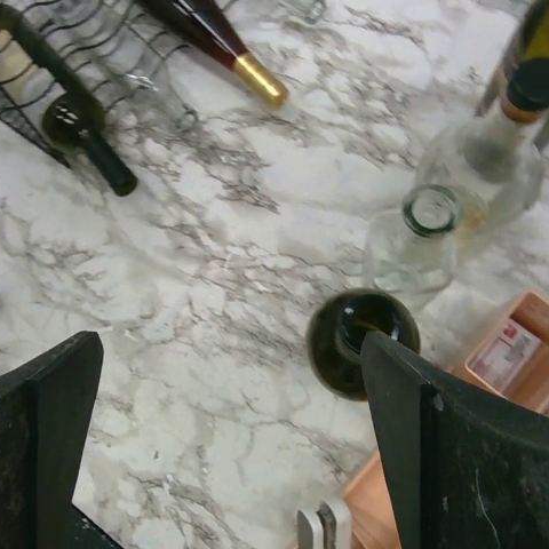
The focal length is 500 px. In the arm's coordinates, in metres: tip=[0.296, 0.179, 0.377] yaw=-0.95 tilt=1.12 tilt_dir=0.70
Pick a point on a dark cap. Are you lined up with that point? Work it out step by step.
Dark cap: at (535, 86)
Where the gripper would land if lowered vertically: (308, 383)
Offset right in the image ≈ 0.143 m
Offset up in the image ≈ 0.143 m
Image right, in the arm's axes = (cos(yaw), sin(yaw)) = (cos(-0.95), sin(-0.95)) = (0.582, -0.813)
Image up, in the arm's axes = (-sin(yaw), cos(yaw)) = (0.813, 0.582)
Move = offset right × image right + offset up × image up = 0.143 × (0.582, -0.813) + 0.143 × (0.813, 0.582) = (0.199, -0.033) m
Target = tip + move = (0.296, 0.179) + (0.199, -0.033) = (0.495, 0.146) m
Distance to move = √(0.199² + (-0.033)²) = 0.202 m
Lined up (within 0.02 m)? 0.202 ≥ 0.02, so no
